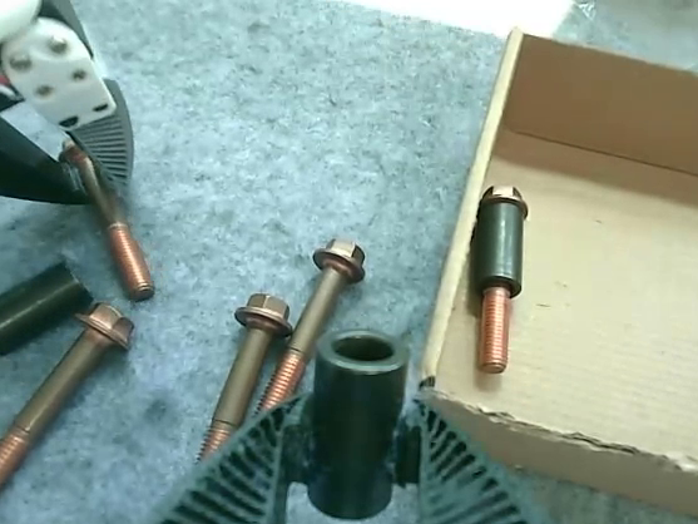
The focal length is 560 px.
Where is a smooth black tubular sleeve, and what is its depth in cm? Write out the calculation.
Position in the image: (341, 401)
Edges: (342, 517), (365, 331)
Apparent span = sqrt((365 - 342)^2 + (517 - 331)^2) = 187 px
Actual span: about 3.6 cm
Distance = focal length * actual span / apparent span = 560 * 3.6 / 187 = 10.8 cm
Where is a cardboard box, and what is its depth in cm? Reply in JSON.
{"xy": [634, 391], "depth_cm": 20.3}
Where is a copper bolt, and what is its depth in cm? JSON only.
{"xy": [108, 331], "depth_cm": 18.7}
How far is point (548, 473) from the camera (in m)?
0.184
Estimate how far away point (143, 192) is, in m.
0.232
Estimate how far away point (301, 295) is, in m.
0.215
